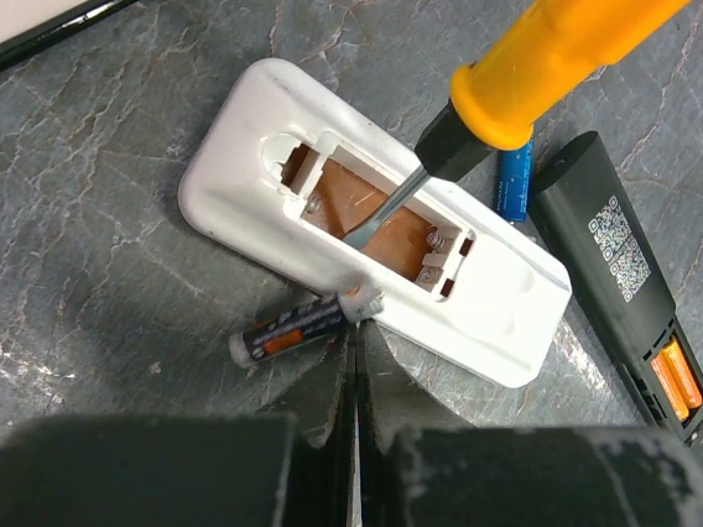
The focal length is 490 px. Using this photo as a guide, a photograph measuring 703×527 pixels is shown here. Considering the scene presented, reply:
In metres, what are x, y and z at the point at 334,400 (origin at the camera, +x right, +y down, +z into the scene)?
(-0.003, 0.025, 0.087)

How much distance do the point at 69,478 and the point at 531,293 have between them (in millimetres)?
146

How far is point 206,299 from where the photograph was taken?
0.133 metres

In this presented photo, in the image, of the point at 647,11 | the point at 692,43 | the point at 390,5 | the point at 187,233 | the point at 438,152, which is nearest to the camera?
the point at 647,11

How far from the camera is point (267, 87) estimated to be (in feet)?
0.387

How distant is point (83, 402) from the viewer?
122 millimetres

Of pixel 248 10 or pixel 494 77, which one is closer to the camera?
pixel 494 77

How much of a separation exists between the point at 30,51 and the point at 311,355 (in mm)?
101

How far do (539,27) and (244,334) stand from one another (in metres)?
0.101

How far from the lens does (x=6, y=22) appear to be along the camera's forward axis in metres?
0.098

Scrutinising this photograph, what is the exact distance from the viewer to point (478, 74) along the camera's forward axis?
84 millimetres

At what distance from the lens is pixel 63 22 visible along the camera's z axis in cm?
10.2

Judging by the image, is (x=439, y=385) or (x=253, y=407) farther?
(x=439, y=385)

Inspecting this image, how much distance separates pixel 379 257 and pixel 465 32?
0.286 ft

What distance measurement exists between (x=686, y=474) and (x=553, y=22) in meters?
0.066

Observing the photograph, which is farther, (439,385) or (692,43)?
(692,43)

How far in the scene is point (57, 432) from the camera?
3.4 centimetres

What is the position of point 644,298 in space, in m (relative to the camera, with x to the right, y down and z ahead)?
(0.119, 0.014, 0.192)

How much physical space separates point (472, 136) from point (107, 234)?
0.299 ft

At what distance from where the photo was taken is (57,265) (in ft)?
0.387

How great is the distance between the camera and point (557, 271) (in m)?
0.161

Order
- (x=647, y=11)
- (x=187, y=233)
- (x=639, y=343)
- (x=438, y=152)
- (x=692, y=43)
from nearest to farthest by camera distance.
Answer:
1. (x=647, y=11)
2. (x=438, y=152)
3. (x=187, y=233)
4. (x=639, y=343)
5. (x=692, y=43)

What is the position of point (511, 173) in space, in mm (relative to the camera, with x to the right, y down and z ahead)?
(56, -31, 168)
